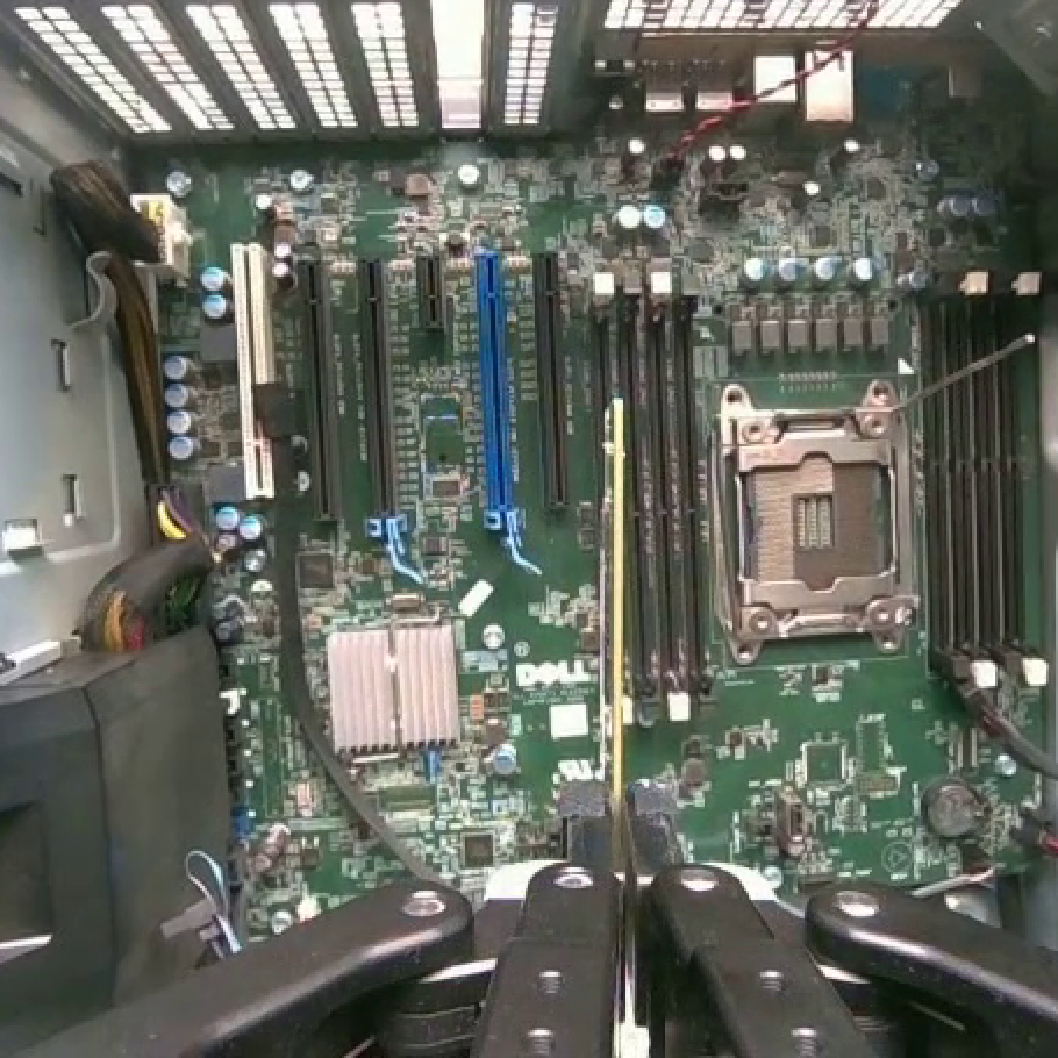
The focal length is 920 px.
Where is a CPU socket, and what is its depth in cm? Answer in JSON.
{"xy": [812, 545], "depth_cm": 33.9}
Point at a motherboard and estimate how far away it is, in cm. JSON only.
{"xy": [487, 336], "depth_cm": 32.1}
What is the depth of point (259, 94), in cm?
27.7
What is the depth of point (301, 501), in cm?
32.3
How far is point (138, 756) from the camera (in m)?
0.23
